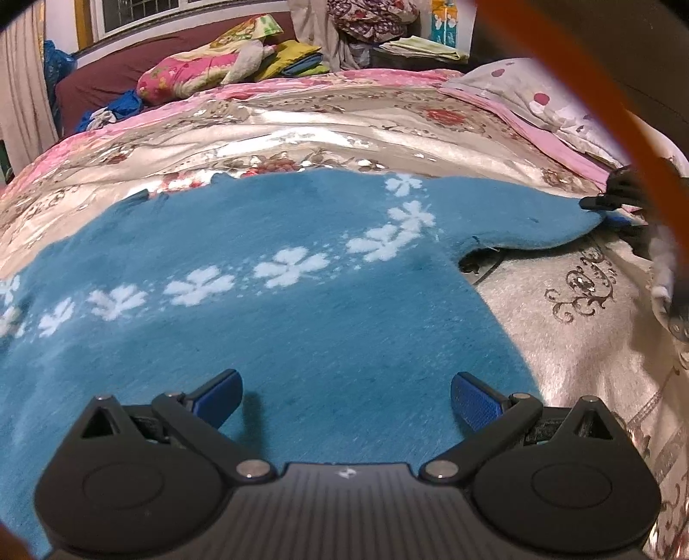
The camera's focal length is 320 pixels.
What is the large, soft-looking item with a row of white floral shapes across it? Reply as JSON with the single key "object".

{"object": "blue garment"}

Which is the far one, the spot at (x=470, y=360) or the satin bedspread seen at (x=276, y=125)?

satin bedspread seen at (x=276, y=125)

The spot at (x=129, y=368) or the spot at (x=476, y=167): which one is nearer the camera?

spot at (x=129, y=368)

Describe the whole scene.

A blue garment with white flower shapes is spread out on a bed with a shiny beige patterned cover. Folded and bundled cloths lie toward the back, near a curtain and a window. The black jaws of a gripper reach in from the bottom of the view.

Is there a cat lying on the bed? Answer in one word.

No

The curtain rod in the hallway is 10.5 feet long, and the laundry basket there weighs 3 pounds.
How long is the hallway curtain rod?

The hallway curtain rod is 10.5 feet long.

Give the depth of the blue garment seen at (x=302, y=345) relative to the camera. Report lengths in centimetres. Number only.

18.4

